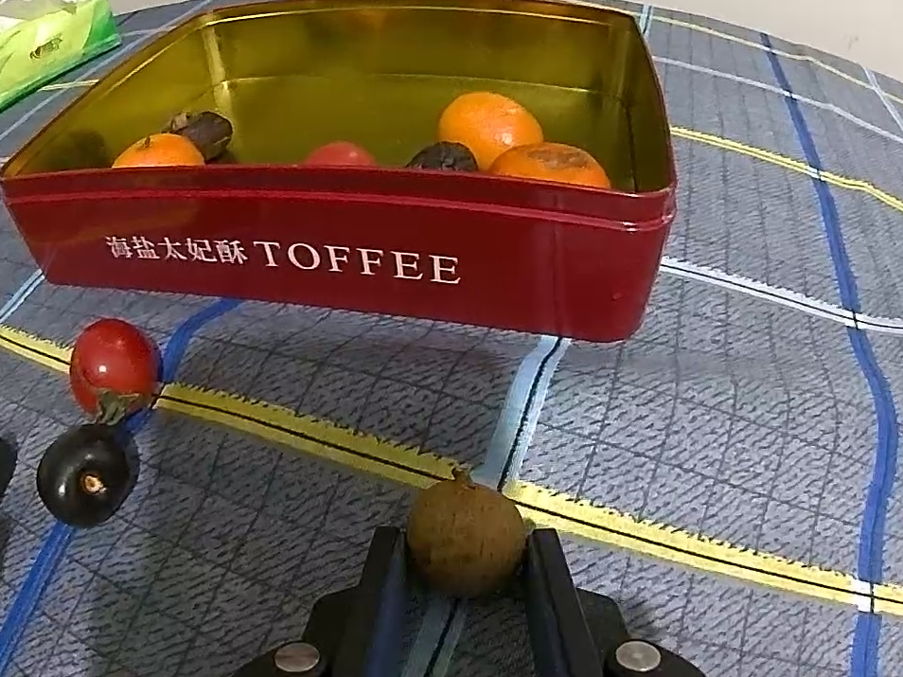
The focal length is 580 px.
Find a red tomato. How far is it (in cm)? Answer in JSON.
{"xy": [115, 364], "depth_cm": 13.8}
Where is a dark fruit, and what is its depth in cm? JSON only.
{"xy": [86, 477], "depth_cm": 12.0}
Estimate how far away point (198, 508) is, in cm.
13.4
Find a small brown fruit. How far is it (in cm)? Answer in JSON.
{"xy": [465, 532], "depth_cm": 11.1}
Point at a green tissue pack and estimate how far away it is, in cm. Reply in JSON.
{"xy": [46, 44], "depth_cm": 32.4}
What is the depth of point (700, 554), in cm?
12.8
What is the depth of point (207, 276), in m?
0.17
